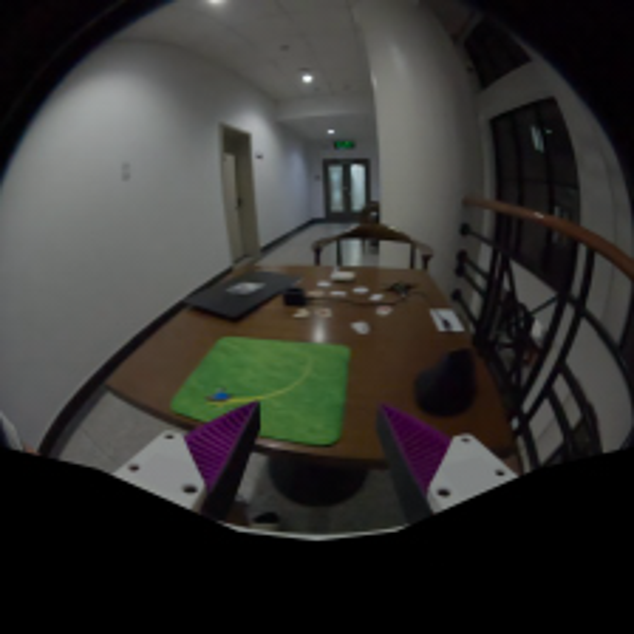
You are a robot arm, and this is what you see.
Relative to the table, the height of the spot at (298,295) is 1 inch.
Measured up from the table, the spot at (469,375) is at 2 inches.
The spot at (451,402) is 1 inch above the table.
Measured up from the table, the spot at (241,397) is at 0 inches.
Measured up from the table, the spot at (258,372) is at 0 inches.
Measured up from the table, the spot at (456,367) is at 3 inches.
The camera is 11 inches above the table.
